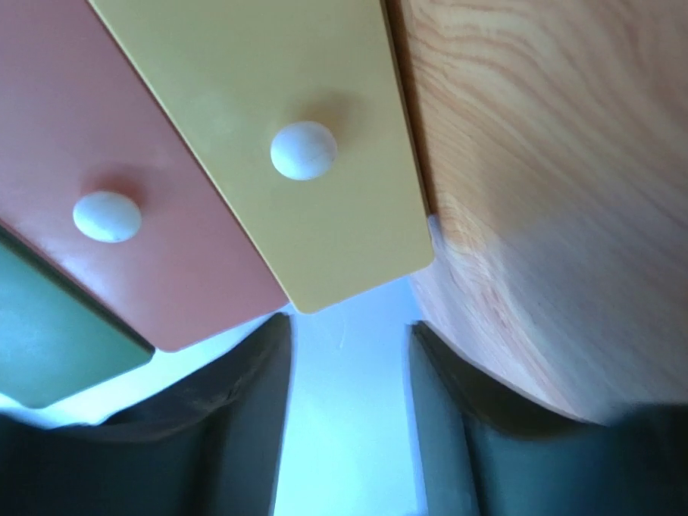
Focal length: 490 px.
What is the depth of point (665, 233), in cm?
6.4
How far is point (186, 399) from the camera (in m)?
0.08
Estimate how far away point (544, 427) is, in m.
0.07
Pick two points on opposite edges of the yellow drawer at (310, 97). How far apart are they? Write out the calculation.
Real size ~ 6.7 cm
Edges: (205, 168), (391, 43)
Apparent size = sqrt((391 - 205)**2 + (168 - 43)**2) = 224 px
